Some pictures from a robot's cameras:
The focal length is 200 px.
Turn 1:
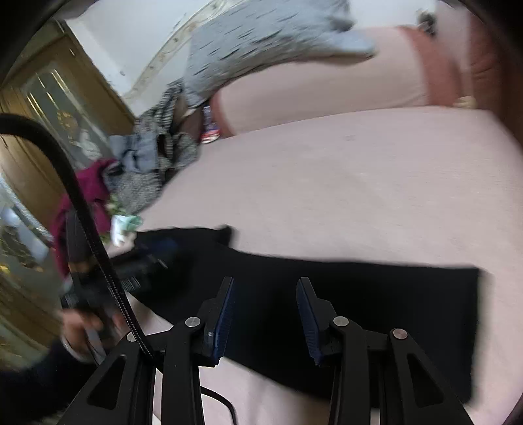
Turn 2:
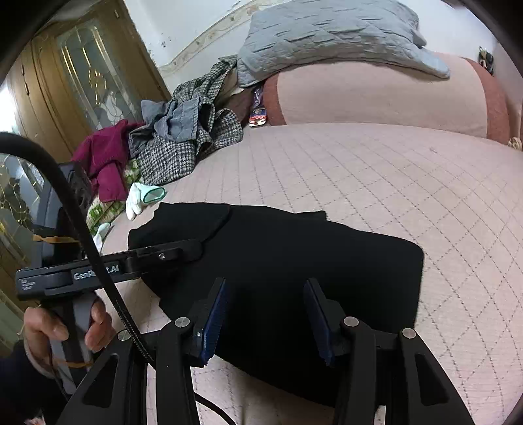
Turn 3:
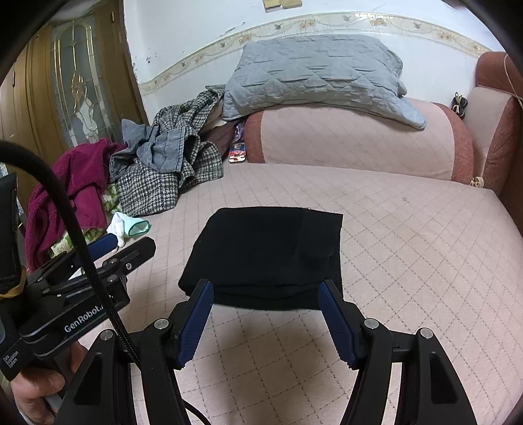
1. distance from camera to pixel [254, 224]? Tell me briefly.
Pixel [254, 224] sits about 28.2 cm away.
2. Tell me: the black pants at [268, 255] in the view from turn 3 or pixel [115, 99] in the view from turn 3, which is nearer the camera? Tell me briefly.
It looks like the black pants at [268, 255] in the view from turn 3 is nearer.
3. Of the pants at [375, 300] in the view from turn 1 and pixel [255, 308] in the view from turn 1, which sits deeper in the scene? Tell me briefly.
Pixel [255, 308] in the view from turn 1 is deeper.
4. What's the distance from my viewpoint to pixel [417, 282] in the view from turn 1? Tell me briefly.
It's 13.7 cm away.
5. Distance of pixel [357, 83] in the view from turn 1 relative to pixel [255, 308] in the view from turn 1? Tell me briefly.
Looks like 51.5 cm.
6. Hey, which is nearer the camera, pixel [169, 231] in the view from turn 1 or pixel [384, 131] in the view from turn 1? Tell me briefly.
Pixel [384, 131] in the view from turn 1, it seems.
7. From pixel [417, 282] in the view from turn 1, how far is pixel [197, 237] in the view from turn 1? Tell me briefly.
Somewhere around 30.4 cm.
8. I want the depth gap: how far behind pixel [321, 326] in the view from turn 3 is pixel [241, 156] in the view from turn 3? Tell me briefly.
It's 48.0 cm farther away.
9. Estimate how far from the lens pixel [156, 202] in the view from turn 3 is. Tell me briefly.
Close to 47.8 cm.
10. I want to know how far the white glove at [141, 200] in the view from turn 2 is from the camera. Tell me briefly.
Maybe 43.4 cm.
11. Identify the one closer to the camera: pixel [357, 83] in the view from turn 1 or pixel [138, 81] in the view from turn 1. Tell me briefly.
Pixel [357, 83] in the view from turn 1 is nearer the lens.
